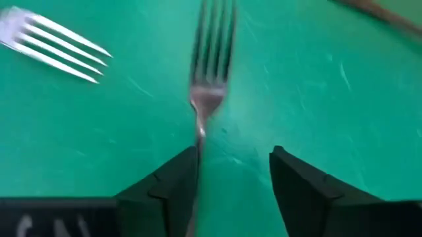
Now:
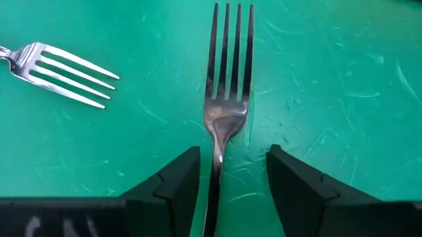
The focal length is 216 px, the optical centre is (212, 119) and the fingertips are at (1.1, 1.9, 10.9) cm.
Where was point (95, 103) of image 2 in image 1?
[88, 77]
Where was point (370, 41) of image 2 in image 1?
[324, 41]
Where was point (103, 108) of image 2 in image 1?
[96, 83]
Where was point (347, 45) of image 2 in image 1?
[308, 42]
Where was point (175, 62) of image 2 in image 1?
[163, 44]
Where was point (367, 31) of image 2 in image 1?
[323, 33]
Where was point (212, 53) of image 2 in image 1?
[198, 39]
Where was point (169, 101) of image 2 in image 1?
[156, 77]
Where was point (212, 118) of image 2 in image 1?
[196, 95]
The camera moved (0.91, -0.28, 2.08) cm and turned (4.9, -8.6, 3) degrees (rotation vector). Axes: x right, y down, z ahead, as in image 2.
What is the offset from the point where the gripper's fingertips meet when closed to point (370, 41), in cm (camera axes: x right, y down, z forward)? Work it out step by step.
Match in image 1: (324, 41)
Lens distortion: small
Without the rotation = (324, 41) rotated by (-4.9, 8.6, -3) degrees = (361, 48)
Disparity in x = 361 − 370 = -9 px, too small to triangulate
Estimated depth ≈ 12.2 cm
Right of the camera = (x − centre x) × depth ÷ focal length = (370 − 212) × 12.2 ÷ 216 = 8.9 cm
Down from the camera = (y − centre y) × depth ÷ focal length = (41 − 119) × 12.2 ÷ 216 = -4.4 cm
Offset = (right, down, depth) − fingertips = (8.9, -4.4, 12.2) − (1.1, 1.9, 10.9) = (7.8, -6.3, 1.3) cm
Would the fingertips close on that exact spot? no
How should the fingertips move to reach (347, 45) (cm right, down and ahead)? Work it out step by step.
Match in image 1: (308, 42)
Lens distortion: small
Without the rotation = (308, 42) rotated by (-4.9, 8.6, -3) degrees = (342, 51)
Disparity in y = 51 − 45 = 6 px, too small to triangulate
Estimated depth ≈ 12.3 cm
Right of the camera = (x − centre x) × depth ÷ focal length = (347 − 212) × 12.3 ÷ 216 = 7.7 cm
Down from the camera = (y − centre y) × depth ÷ focal length = (45 − 119) × 12.3 ÷ 216 = -4.2 cm
Offset = (right, down, depth) − fingertips = (7.7, -4.2, 12.3) − (1.1, 1.9, 10.9) = (6.6, -6.1, 1.4) cm
Would the fingertips close on that exact spot? no
